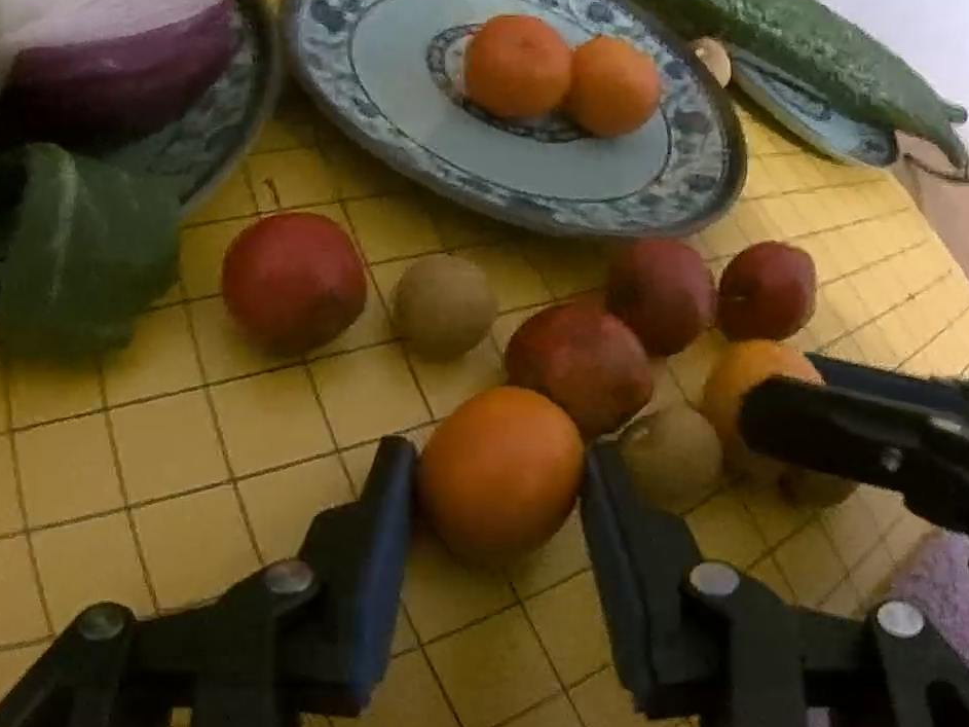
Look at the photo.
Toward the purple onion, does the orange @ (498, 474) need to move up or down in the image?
Up.

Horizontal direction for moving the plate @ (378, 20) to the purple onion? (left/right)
Left.

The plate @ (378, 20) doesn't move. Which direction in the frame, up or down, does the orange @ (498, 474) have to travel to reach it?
Up.

